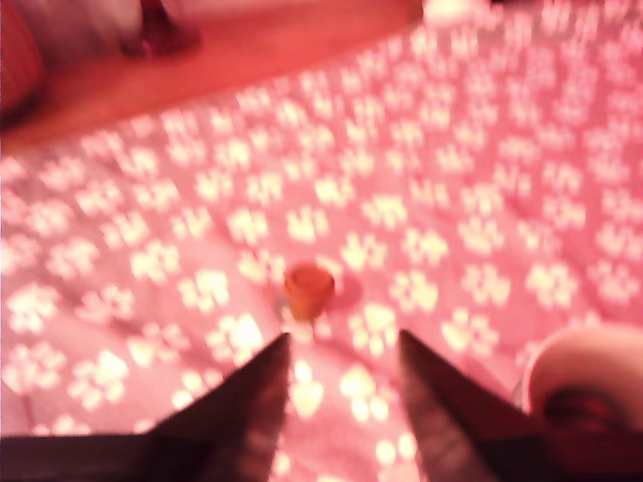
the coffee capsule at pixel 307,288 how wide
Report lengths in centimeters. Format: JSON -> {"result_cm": 3.0}
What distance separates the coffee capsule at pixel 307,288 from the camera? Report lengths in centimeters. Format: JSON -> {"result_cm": 25.9}
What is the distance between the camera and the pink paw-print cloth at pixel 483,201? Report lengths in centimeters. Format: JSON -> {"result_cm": 35.4}
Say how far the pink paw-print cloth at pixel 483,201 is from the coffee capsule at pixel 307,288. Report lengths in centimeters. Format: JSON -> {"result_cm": 17.4}
